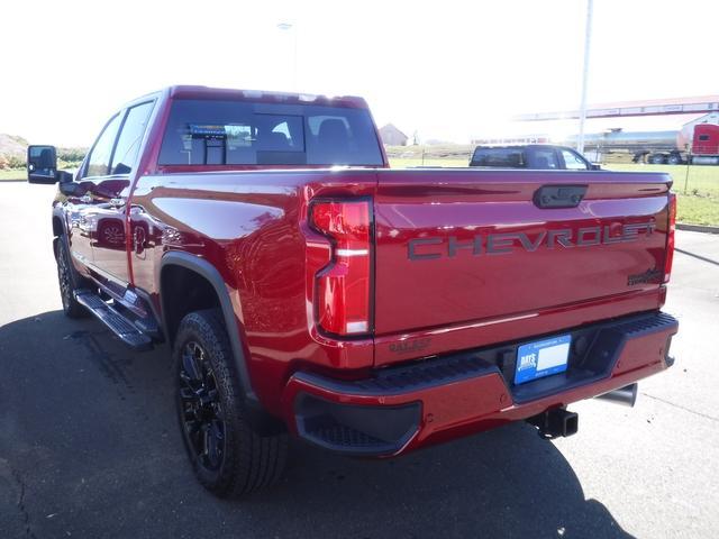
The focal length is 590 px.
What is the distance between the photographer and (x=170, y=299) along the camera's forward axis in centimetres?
330

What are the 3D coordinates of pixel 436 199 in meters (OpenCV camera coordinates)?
(0.27, -0.25, 2.11)

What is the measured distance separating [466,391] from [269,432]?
3.00 ft

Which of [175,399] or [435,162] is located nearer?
[175,399]

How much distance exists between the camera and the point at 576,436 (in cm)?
351

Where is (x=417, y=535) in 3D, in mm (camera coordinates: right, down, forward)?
(252, 1159, 2580)

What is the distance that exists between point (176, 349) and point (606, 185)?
7.28ft

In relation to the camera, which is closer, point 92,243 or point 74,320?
point 92,243

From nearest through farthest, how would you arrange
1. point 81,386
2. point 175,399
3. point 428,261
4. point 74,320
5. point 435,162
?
point 428,261 < point 175,399 < point 81,386 < point 74,320 < point 435,162

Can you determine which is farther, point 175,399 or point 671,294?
point 671,294

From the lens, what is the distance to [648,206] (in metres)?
2.83

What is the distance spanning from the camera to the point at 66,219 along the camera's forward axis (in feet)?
18.0

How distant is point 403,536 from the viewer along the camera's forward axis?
2572 mm

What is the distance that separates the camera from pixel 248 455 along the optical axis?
260 centimetres

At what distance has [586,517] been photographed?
2.70 metres

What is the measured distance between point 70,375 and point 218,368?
7.97 ft

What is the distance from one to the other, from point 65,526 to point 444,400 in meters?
1.83

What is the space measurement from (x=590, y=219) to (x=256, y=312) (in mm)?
1478

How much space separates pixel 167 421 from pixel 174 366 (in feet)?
2.41

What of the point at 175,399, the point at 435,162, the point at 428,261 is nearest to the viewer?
the point at 428,261

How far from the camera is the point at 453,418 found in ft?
6.98

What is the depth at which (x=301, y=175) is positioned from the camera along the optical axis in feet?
6.86

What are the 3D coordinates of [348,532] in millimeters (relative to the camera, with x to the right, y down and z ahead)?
(-47, 1157, 2598)
